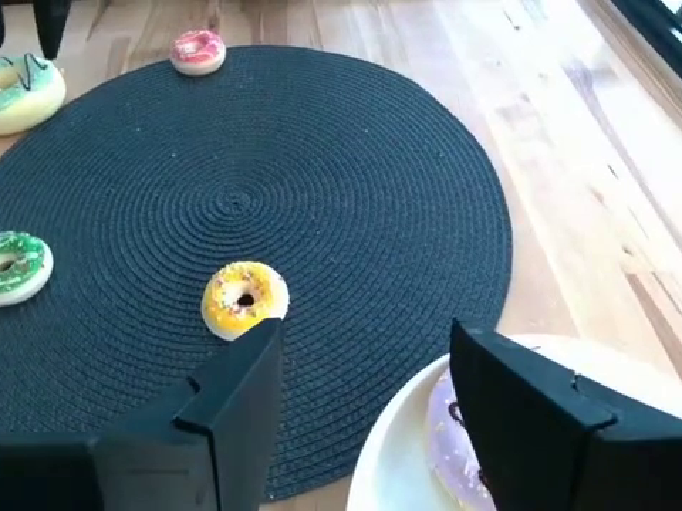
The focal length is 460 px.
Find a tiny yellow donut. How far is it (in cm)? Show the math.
Pixel: (245, 295)
Edge pixels: (203, 315), (282, 279)
Size in the image = √((282 − 203)² + (315 − 279)²) = 87 px
Physical size ≈ 4.8 cm
Distance from the camera = focal length × physical size / size in the image = 460 × 4.8 / 87 = 25.4 cm
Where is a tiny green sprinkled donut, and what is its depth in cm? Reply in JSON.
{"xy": [9, 264], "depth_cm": 28.2}
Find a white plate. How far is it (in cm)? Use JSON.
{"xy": [394, 481], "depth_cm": 21.3}
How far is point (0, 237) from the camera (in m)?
0.292
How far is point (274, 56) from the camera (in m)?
0.429
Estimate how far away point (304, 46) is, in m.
0.439
